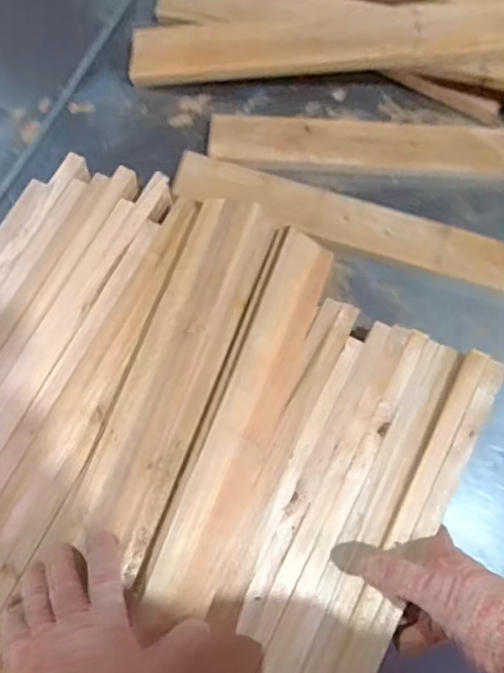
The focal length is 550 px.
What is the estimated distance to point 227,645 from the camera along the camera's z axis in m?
0.452

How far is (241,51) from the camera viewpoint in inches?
28.51

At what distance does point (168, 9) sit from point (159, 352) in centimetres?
48.4

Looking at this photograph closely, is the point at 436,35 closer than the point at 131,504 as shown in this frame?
No

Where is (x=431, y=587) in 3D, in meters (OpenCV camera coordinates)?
(0.139, 0.196, 0.415)

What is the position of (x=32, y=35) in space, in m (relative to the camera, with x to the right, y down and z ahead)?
(-0.294, -0.394, 0.762)

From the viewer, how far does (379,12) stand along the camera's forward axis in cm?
69.8

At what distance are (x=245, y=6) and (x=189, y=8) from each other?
72 millimetres

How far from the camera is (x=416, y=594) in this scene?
1.372ft

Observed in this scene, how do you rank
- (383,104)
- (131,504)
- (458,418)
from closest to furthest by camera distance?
(131,504)
(458,418)
(383,104)

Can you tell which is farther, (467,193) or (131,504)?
(467,193)

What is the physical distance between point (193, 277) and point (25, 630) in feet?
1.126

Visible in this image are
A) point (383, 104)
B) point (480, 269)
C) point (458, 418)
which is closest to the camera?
point (458, 418)

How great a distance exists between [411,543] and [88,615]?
0.286 metres

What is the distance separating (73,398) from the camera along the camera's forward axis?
0.524m

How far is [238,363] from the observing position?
0.508 meters

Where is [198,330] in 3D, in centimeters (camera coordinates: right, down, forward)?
(-5.1, -0.4, 51.5)

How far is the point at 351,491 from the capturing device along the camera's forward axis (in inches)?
20.01

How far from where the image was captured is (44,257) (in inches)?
22.42

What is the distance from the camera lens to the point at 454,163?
715 millimetres

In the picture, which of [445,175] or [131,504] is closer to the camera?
[131,504]

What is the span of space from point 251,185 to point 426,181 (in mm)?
220

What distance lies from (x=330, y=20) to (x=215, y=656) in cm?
71.0
